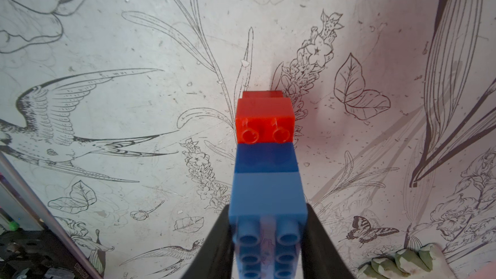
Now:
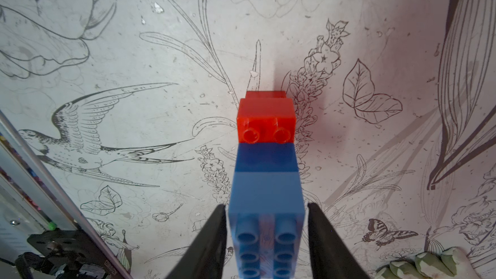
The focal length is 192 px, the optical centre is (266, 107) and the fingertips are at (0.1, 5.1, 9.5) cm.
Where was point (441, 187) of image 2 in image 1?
[422, 184]
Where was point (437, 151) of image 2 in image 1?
[420, 149]
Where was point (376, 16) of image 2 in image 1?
[370, 10]
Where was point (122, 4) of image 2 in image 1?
out of view
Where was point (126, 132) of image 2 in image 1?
[104, 122]
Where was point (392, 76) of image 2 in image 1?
[382, 73]
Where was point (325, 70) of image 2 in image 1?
[318, 63]
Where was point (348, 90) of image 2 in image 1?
[339, 85]
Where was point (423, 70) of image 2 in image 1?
[412, 68]
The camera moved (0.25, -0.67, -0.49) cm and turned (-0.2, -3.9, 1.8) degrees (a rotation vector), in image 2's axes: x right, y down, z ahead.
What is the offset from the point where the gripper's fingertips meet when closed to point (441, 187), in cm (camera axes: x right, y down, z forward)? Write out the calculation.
In image 1: (422, 184)
Lens distortion: small
Without the rotation = (422, 184) rotated by (0.2, 3.9, -1.8) degrees = (447, 182)
Shift in x = 447 − 441 = 6 px, too small to triangulate
Estimated depth ≈ 22.4 cm
Right of the camera ≈ 20.5 cm
Down from the camera ≈ 8.8 cm
From the fingertips = (right, down, depth) − fingertips = (20.5, 8.8, 22.4) − (0.1, 5.1, 9.5) = (20.4, 3.7, 12.9) cm
Is that point where the fingertips would close? no
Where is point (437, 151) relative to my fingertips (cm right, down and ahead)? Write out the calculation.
In image 1: (420, 149)
Lens distortion: small
Without the rotation = (420, 149) rotated by (0.2, 3.9, -1.8) degrees = (444, 145)
Shift in x = 444 − 437 = 7 px, too small to triangulate
Estimated depth ≈ 19.4 cm
Right of the camera ≈ 17.4 cm
Down from the camera ≈ 4.2 cm
From the fingertips = (right, down, depth) − fingertips = (17.4, 4.2, 19.4) − (0.1, 5.1, 9.5) = (17.3, -0.9, 9.9) cm
Is that point where the fingertips would close? no
